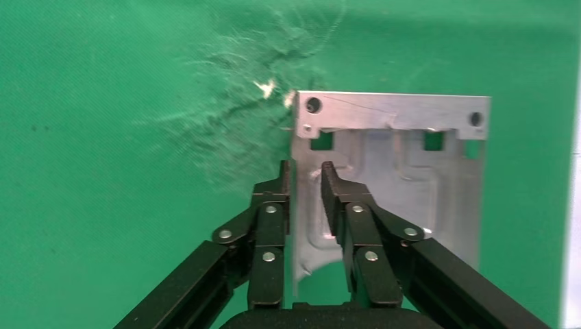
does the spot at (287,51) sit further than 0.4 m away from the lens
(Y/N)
N
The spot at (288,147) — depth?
Looks like 0.190 m.
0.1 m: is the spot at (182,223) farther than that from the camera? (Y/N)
Y
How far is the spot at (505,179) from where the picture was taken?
0.219 m.
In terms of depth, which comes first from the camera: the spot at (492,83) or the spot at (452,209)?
Should be the spot at (452,209).
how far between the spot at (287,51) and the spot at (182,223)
Just about 0.126 m.
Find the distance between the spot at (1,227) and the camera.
0.173 m, roughly.
